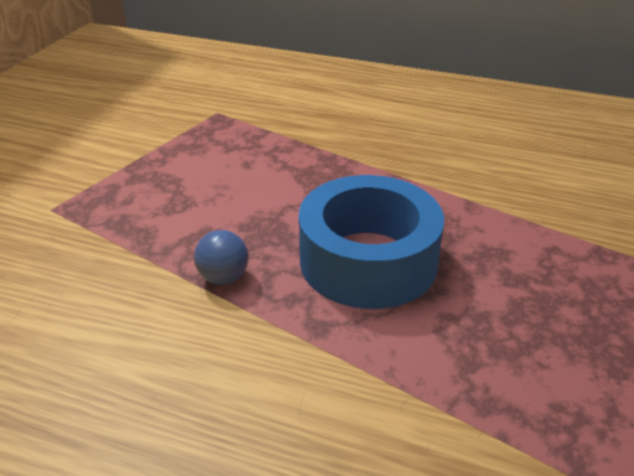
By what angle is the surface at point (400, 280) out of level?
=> 90 degrees
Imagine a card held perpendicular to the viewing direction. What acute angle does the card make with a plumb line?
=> 38 degrees
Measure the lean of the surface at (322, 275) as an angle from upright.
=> 0 degrees
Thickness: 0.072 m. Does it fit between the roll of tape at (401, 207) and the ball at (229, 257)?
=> nope
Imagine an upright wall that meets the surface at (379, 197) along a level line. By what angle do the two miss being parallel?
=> 0 degrees
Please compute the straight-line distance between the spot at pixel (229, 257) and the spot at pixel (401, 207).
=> 0.149 m
